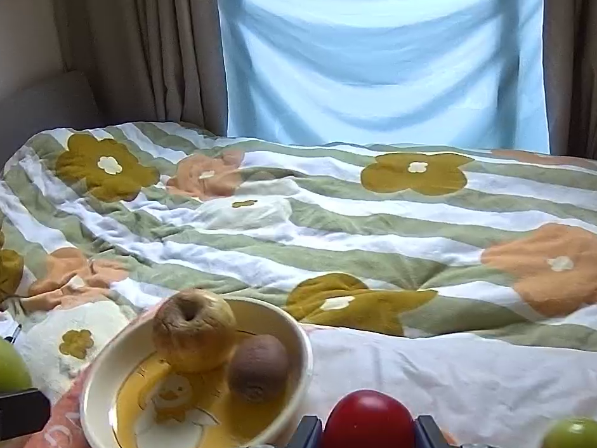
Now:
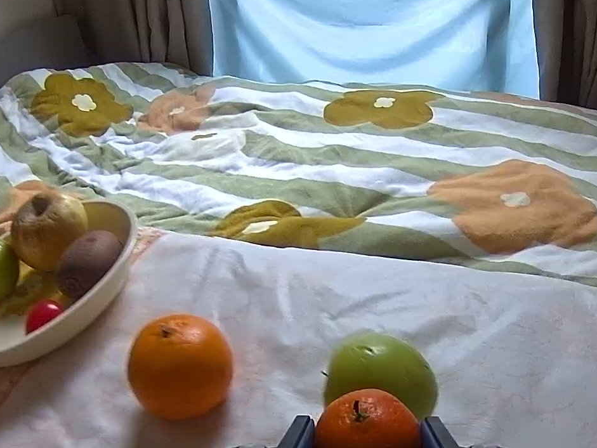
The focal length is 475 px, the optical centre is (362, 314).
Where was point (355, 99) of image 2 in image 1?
[388, 163]
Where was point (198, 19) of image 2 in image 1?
[214, 78]
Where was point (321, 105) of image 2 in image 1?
[357, 170]
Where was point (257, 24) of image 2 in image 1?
[272, 83]
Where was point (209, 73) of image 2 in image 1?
[225, 133]
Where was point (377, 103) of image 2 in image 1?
[411, 168]
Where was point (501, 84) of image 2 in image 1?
[512, 139]
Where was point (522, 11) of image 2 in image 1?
[531, 67]
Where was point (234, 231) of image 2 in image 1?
[308, 307]
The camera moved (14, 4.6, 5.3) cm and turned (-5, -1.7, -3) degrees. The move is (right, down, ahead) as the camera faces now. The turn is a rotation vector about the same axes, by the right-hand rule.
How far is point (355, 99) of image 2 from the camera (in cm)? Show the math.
Same point in image 1: (388, 163)
Lens distortion: too large to triangulate
Depth by eye ≈ 106.5 cm
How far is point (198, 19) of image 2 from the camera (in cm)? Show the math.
Same point in image 1: (214, 78)
Lens distortion: too large to triangulate
Depth by eye ≈ 135.6 cm
